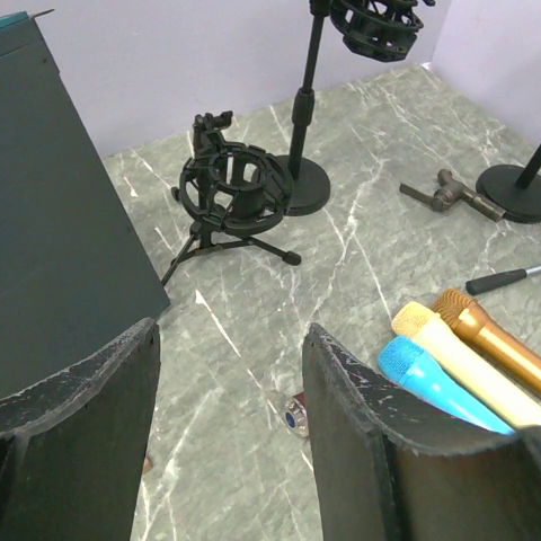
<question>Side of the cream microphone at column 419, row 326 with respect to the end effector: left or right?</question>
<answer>right</answer>
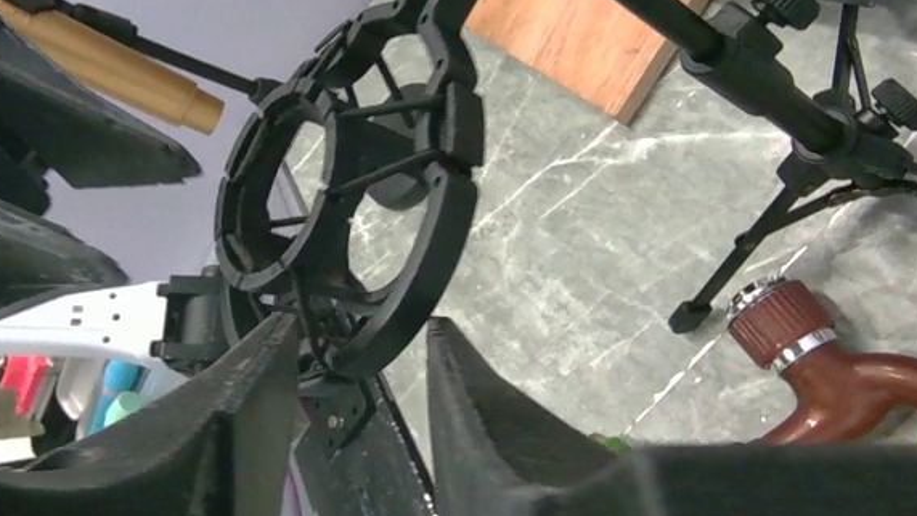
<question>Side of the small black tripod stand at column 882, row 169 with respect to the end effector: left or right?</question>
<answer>right</answer>
